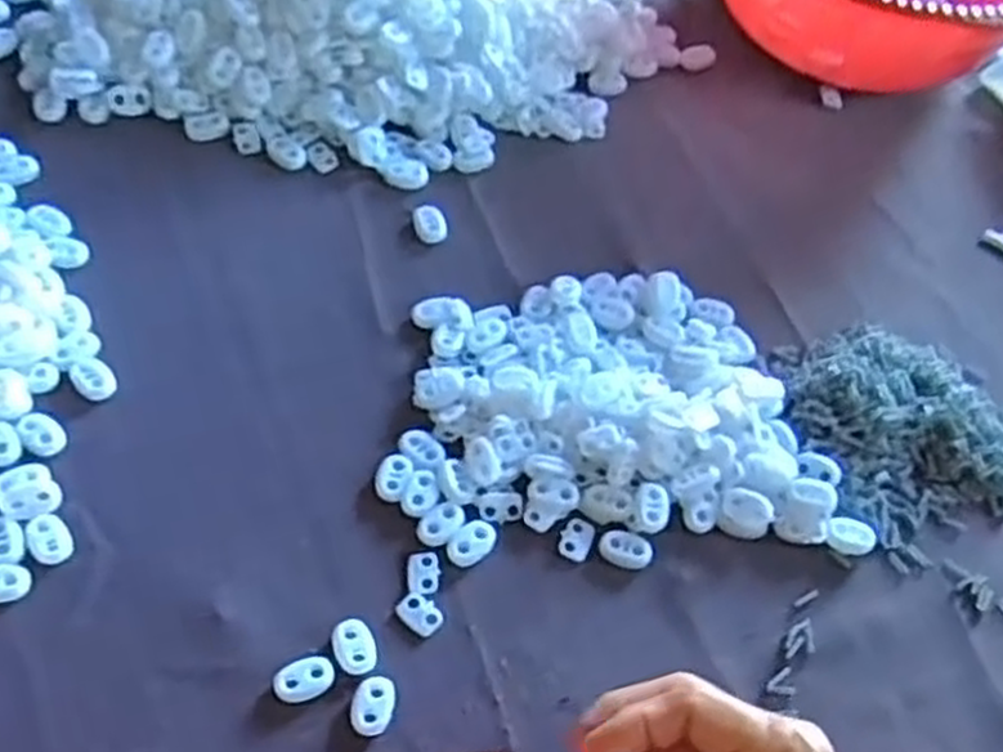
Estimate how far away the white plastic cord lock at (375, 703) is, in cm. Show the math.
Edges: (372, 675), (372, 738)
True size: about 2.4 cm
Apparent size = 738 - 675 = 63 px
Focal length: about 990 px
Depth = focal length * true size / apparent size = 990 * 2.4 / 63 = 37.7 cm
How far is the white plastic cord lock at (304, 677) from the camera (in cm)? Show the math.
Edges: (272, 679), (335, 679)
True size: about 2.4 cm
Apparent size = 335 - 272 = 63 px
Depth = focal length * true size / apparent size = 990 * 2.4 / 63 = 37.7 cm
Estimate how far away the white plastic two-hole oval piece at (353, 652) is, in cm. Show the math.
Edges: (354, 618), (354, 678)
True size: about 2.3 cm
Apparent size = 678 - 618 = 60 px
Depth = focal length * true size / apparent size = 990 * 2.3 / 60 = 38.0 cm
